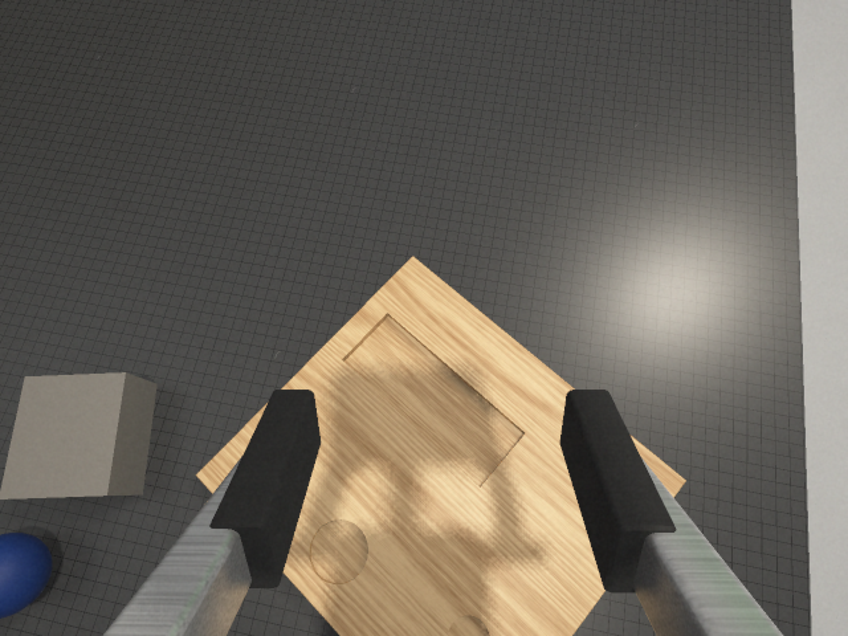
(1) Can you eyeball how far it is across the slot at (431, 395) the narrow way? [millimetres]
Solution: 41
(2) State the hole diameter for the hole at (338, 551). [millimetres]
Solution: 33
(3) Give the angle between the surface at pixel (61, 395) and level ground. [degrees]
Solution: 0
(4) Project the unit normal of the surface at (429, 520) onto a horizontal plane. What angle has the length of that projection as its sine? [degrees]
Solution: 0
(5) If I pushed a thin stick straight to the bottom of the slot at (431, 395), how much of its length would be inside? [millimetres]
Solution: 7
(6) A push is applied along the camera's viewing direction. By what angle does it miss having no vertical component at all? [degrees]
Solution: 72
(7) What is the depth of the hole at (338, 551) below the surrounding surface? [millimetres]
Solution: 4
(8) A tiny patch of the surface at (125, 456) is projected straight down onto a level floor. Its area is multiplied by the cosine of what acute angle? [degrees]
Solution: 90
